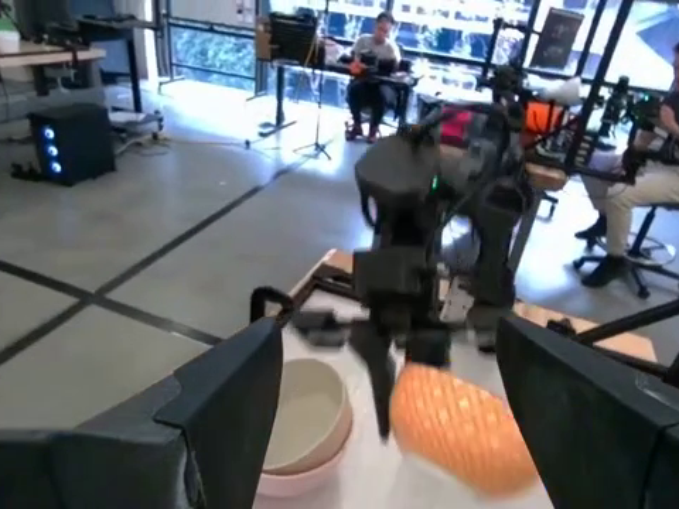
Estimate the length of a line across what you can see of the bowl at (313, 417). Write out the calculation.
True size ~ 14.7 cm
Edge pixels: (302, 472), (324, 364)
Size in pixels = sqrt((324 - 302)**2 + (472 - 364)**2) = 110 px
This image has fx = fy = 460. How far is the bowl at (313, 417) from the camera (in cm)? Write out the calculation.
Distance = focal length * true size / size in pixels = 460 * 14.7 / 110 = 61.5 cm
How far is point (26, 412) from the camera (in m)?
1.573
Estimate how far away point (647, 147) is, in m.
1.996
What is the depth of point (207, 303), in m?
2.206
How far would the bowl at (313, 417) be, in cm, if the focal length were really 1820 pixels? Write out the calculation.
Distance = focal length * true size / size in pixels = 1820 * 14.7 / 110 = 243.2 cm
